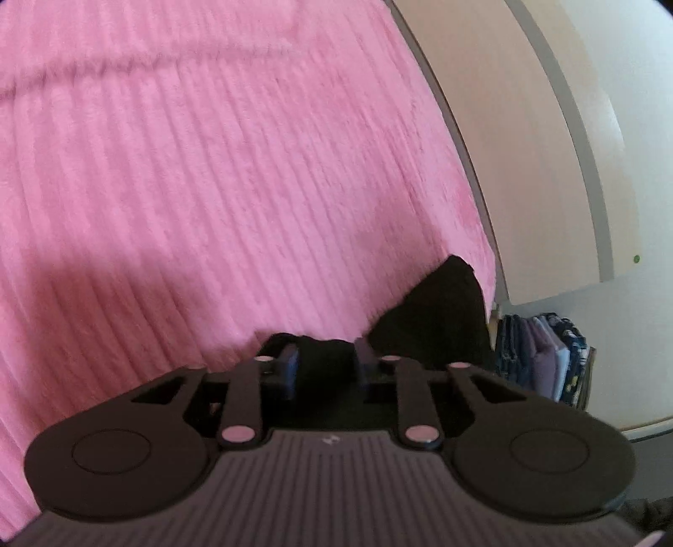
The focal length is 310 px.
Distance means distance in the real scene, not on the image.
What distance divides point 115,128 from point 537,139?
2.938 ft

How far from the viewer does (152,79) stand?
0.404 ft

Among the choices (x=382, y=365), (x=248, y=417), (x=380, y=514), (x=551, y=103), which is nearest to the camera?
(x=380, y=514)

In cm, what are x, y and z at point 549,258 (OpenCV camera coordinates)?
(57.8, -5.2, 72.0)

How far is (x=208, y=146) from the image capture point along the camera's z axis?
149mm

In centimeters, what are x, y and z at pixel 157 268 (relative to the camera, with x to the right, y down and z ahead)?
(-7.4, -0.4, 12.1)

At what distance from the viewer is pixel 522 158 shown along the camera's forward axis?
27.63 inches

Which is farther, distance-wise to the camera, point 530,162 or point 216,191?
point 530,162

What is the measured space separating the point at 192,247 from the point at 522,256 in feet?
2.763

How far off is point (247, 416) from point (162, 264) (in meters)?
0.084

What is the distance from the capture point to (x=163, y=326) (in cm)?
11.9

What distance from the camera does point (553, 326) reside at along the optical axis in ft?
2.423

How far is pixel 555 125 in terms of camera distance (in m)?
0.622

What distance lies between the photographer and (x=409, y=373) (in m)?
0.094

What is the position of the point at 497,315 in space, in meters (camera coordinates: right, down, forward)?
(0.442, 0.101, 0.781)

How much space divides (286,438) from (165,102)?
0.528 feet

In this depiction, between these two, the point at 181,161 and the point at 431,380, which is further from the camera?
the point at 181,161

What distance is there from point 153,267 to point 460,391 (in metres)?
0.122

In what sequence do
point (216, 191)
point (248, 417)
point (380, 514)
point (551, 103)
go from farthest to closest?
point (551, 103) > point (216, 191) > point (248, 417) > point (380, 514)

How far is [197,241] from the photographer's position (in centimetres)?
13.9

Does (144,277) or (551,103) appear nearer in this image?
(144,277)

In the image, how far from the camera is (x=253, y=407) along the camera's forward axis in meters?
0.074

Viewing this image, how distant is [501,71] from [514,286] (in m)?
0.589
